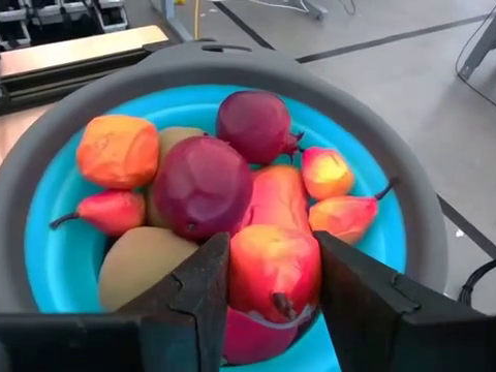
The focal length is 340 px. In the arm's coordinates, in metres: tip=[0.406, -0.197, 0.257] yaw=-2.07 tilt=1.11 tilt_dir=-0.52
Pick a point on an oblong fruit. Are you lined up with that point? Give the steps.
Oblong fruit: at (274, 257)
Going straight down, the gripper lands at: (269, 245)
Offset right in the image ≈ -0.001 m
Offset up in the image ≈ -0.014 m
Image right, in the arm's axes = (cos(yaw), sin(yaw)) = (cos(-2.07), sin(-2.07)) = (-0.479, -0.878)
Image up, in the arm's axes = (-sin(yaw), cos(yaw)) = (0.878, -0.479)
Move = offset right × image right + offset up × image up = -0.001 × (-0.479, -0.878) + (-0.014) × (0.878, -0.479) = (-0.012, 0.008) m
Goal = tip + move = (0.406, -0.197) + (-0.012, 0.008) = (0.394, -0.189) m
Length of the move = √((-0.012)² + 0.008²) = 0.014 m
Lined up (within 0.02 m)? 0.014 < 0.02, so yes
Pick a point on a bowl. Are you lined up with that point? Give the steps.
Bowl: at (8, 207)
Going straight down, the gripper lands at: (269, 245)
Offset right in the image ≈ -0.105 m
Offset up in the image ≈ 0.027 m
Image right, in the arm's axes = (cos(yaw), sin(yaw)) = (cos(-2.07), sin(-2.07)) = (-0.479, -0.878)
Image up, in the arm's axes = (-sin(yaw), cos(yaw)) = (0.878, -0.479)
Move = offset right × image right + offset up × image up = -0.105 × (-0.479, -0.878) + 0.027 × (0.878, -0.479) = (0.074, 0.079) m
Goal = tip + move = (0.406, -0.197) + (0.074, 0.079) = (0.480, -0.118) m
Length of the move = √(0.074² + 0.079²) = 0.108 m
Lined up (within 0.02 m)? 0.108 ≥ 0.02, so no
